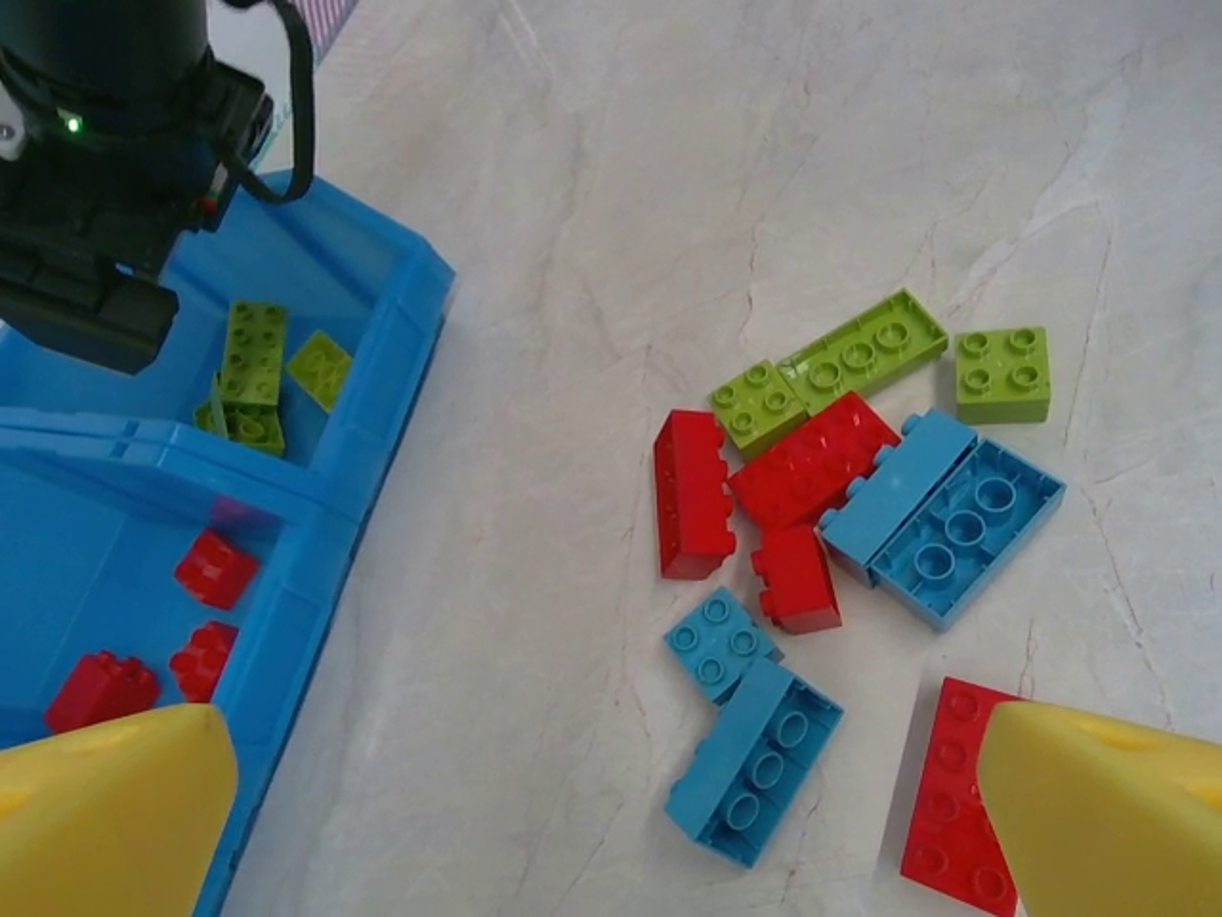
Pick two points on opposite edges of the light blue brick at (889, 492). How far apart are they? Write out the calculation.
True size: about 6.6 cm
Endpoints: (840, 561), (946, 414)
Size in the image = sqrt((946 - 840)^2 + (561 - 414)^2) = 181 px
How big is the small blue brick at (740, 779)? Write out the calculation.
True size: about 6.2 cm
Endpoints: (702, 843), (800, 681)
Size in the image = sqrt((800 - 702)^2 + (843 - 681)^2) = 189 px
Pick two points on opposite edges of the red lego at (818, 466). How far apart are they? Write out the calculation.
True size: about 6.3 cm
Endpoints: (751, 516), (882, 420)
Size in the image = sqrt((882 - 751)^2 + (516 - 420)^2) = 162 px
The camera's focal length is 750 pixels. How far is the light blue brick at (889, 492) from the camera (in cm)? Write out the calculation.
Depth = focal length * true size / size in the image = 750 * 6.6 / 181 = 27.3 cm
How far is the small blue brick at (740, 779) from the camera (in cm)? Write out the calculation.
Depth = focal length * true size / size in the image = 750 * 6.2 / 189 = 24.6 cm
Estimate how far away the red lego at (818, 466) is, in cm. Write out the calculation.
Depth = focal length * true size / size in the image = 750 * 6.3 / 162 = 29.2 cm
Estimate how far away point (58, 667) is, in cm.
45.3
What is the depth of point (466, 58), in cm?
56.4
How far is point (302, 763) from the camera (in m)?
0.357
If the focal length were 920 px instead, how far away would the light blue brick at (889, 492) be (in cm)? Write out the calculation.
Depth = focal length * true size / size in the image = 920 * 6.6 / 181 = 33.5 cm
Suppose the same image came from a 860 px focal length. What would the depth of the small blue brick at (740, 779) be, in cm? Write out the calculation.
Depth = focal length * true size / size in the image = 860 * 6.2 / 189 = 28.2 cm
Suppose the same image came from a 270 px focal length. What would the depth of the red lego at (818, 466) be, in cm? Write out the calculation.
Depth = focal length * true size / size in the image = 270 * 6.3 / 162 = 10.5 cm
